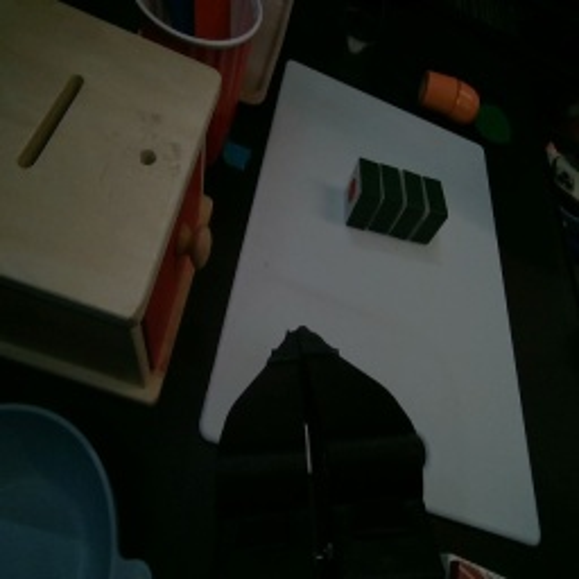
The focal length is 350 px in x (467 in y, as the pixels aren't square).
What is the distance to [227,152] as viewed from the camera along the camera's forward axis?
35.7 centimetres

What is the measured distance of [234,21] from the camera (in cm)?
30.3

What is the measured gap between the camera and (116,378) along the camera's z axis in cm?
24.1

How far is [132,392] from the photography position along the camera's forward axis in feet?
0.802
